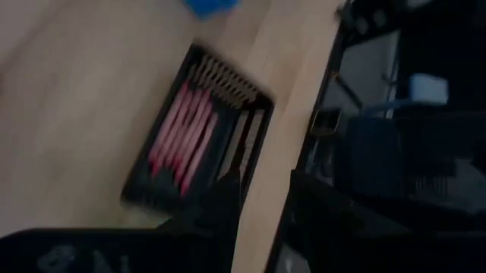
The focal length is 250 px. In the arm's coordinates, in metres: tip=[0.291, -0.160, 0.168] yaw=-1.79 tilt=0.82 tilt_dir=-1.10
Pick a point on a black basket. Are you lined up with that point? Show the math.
Black basket: pixel (231, 152)
Going straight down, the gripper lands at: (144, 177)
Offset right in the picture ~ 0.092 m
Offset up in the picture ~ 0.029 m
Picture right, in the arm's axes = (cos(yaw), sin(yaw)) = (cos(-1.79), sin(-1.79)) = (-0.217, -0.976)
Picture up, in the arm's axes = (-sin(yaw), cos(yaw)) = (0.976, -0.217)
Move = offset right * picture right + offset up * picture up = 0.092 * (-0.217, -0.976) + 0.029 * (0.976, -0.217) = (0.008, -0.096) m
New position = tip + move = (0.291, -0.160) + (0.008, -0.096) = (0.299, -0.256) m
Distance to move = sqrt(0.008**2 + (-0.096)**2) = 0.096 m
Lined up (within 0.02 m)? 0.096 >= 0.02, so no
